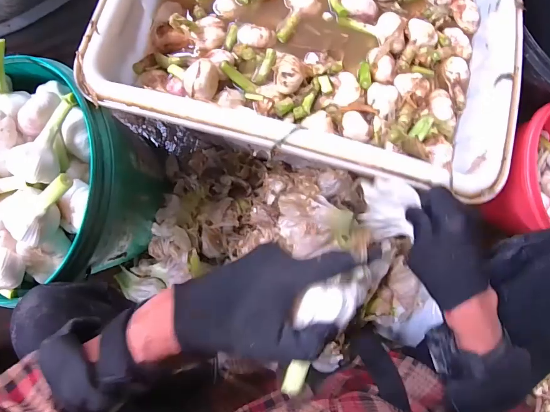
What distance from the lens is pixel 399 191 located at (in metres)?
0.356

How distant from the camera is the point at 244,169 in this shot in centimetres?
60.7

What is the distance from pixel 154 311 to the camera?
0.252m

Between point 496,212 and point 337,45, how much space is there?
40.8cm

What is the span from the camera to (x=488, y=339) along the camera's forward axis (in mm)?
294

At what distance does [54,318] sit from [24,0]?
0.408m

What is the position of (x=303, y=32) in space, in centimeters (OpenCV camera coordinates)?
(4.1, -23.0, 47.4)

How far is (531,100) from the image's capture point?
20.87 inches

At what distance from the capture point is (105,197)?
0.378 m

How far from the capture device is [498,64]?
0.391 metres

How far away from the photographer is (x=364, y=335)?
0.452 metres

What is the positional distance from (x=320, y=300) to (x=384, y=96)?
301mm

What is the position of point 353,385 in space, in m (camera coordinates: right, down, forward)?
(0.090, 0.197, 0.385)

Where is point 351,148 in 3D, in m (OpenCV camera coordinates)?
(0.075, -0.055, 0.367)

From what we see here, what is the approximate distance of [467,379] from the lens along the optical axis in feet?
0.964
